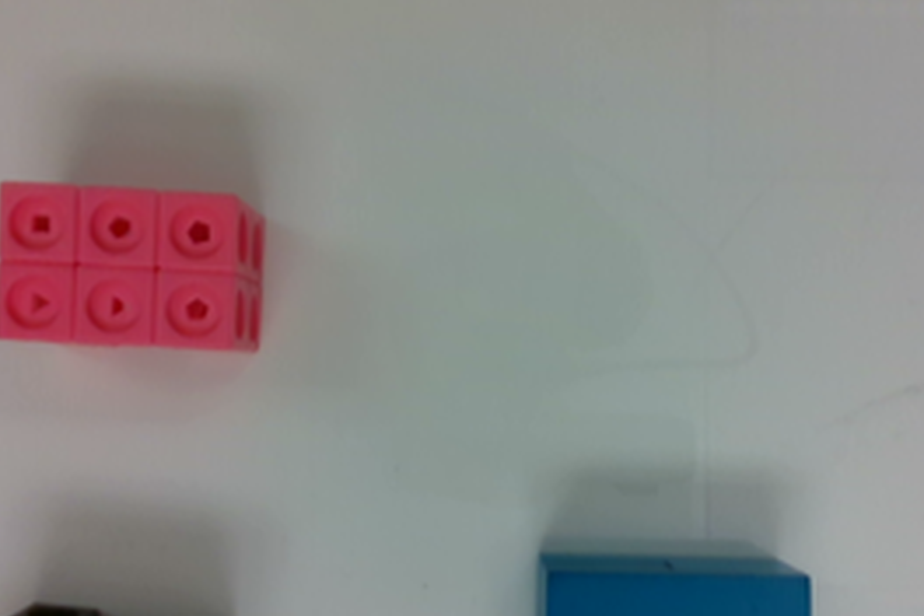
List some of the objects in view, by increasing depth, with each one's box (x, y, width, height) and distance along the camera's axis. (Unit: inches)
- pink linking cube block: [74, 266, 80, 80], 10.8 in
- pink linking cube block: [0, 182, 77, 80], 10.8 in
- pink linking cube block: [77, 189, 81, 81], 10.8 in
- pink linking cube block: [158, 192, 108, 88], 10.9 in
- pink linking cube block: [154, 270, 108, 80], 10.9 in

